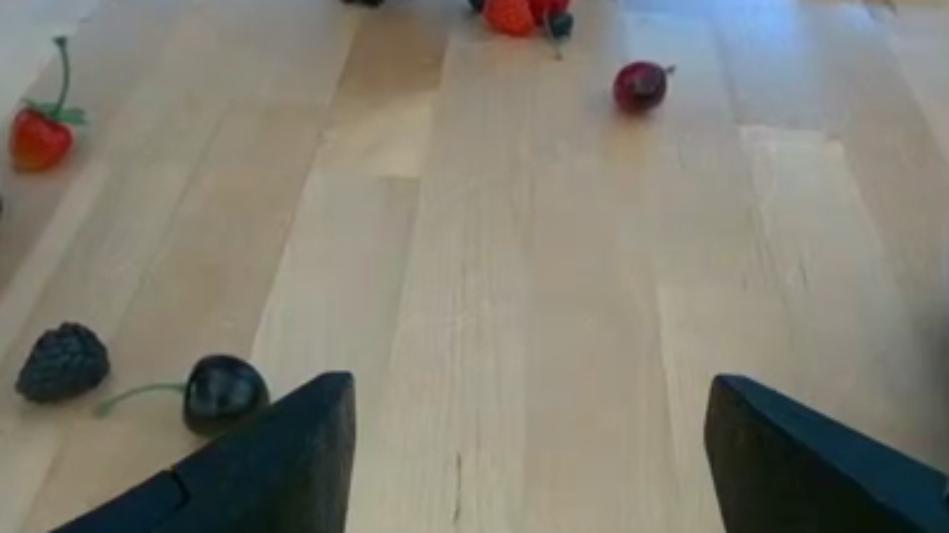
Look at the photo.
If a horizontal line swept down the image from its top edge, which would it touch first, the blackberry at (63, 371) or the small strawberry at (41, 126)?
the small strawberry
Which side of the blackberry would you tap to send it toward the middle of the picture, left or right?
left
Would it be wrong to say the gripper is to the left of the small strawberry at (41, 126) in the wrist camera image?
yes
